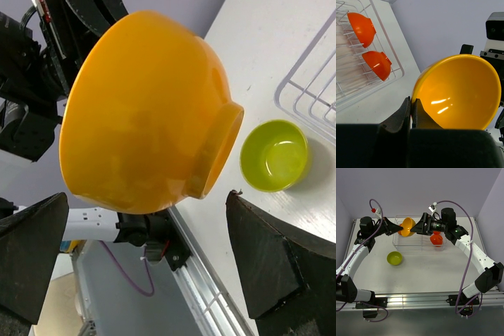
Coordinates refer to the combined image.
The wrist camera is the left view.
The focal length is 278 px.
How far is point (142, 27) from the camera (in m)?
0.114
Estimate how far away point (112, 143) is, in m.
0.109
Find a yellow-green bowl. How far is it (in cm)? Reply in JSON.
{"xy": [275, 154], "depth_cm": 46.5}
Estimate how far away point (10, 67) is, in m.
0.268
